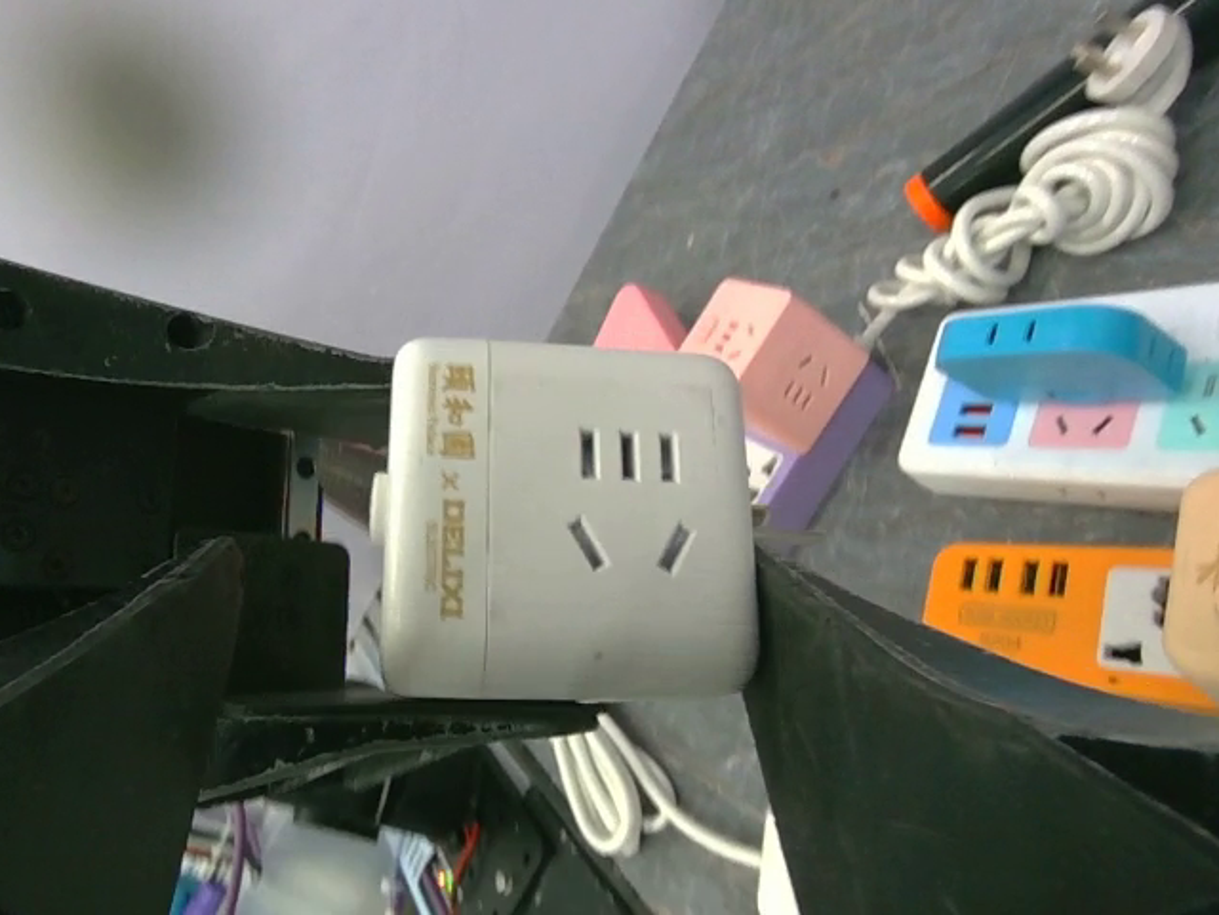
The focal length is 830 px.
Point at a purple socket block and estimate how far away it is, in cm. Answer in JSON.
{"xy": [808, 471], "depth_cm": 41.5}
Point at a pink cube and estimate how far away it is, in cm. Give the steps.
Pixel: (762, 332)
Edge pixels: (704, 315), (838, 405)
Apparent span = √((838 − 704)² + (405 − 315)²) = 161 px
Actual span ≈ 7.8 cm
Depth = focal length × actual span / apparent span = 830 × 7.8 / 161 = 40.2 cm
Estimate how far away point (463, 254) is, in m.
0.790
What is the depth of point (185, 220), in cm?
69.7
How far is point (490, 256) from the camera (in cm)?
80.1
